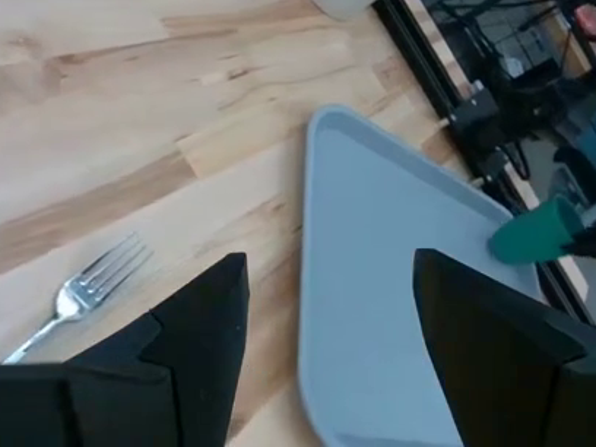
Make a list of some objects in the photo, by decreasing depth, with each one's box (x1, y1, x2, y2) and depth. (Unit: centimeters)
1. light blue tray: [298, 107, 542, 447], 43.7 cm
2. silver fork: [3, 234, 152, 364], 30.7 cm

